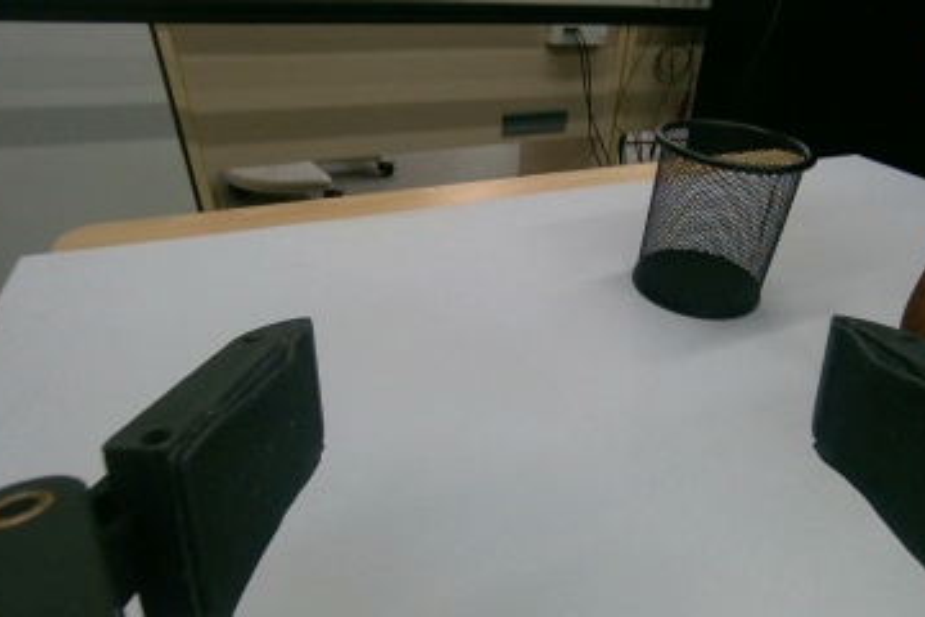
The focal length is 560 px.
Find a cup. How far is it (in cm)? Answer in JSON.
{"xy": [731, 165], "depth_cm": 28.9}
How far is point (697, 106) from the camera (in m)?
1.494
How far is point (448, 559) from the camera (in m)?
0.197
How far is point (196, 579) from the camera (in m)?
0.061
